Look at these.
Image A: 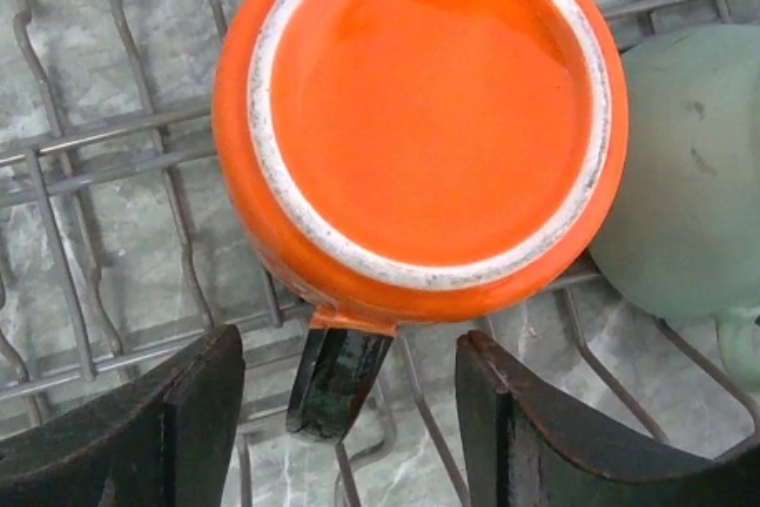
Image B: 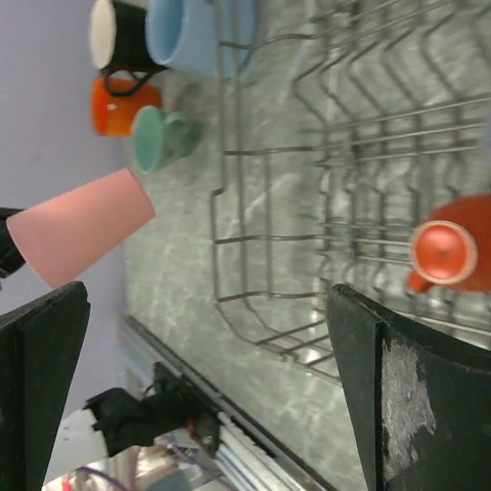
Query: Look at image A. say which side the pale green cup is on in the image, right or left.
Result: right
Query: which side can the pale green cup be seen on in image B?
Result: left
